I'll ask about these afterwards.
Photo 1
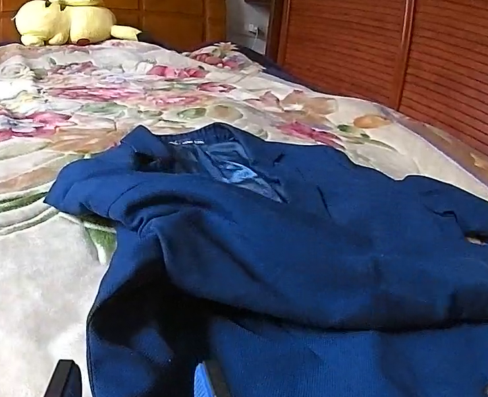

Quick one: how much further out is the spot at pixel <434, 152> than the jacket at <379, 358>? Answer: roughly 19.0 inches
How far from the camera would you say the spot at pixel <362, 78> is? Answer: roughly 48.9 inches
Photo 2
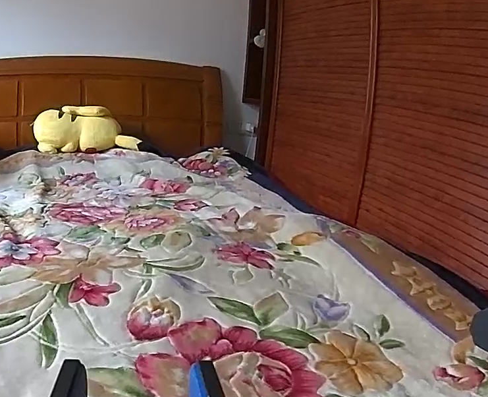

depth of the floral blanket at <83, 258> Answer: roughly 29.6 inches
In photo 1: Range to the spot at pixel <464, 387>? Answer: roughly 8.0 inches
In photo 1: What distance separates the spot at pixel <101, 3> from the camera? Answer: roughly 53.2 inches
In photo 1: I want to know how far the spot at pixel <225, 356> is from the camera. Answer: roughly 7.8 inches
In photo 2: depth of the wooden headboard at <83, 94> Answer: roughly 69.1 inches
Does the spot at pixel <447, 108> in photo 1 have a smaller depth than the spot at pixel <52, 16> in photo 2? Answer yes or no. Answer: yes
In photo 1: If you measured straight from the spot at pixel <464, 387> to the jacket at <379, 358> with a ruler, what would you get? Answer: roughly 2.5 inches
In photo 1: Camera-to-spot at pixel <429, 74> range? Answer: roughly 39.8 inches
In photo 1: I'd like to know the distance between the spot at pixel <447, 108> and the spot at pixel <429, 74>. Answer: roughly 4.3 inches
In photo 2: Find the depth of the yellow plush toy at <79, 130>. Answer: roughly 61.1 inches
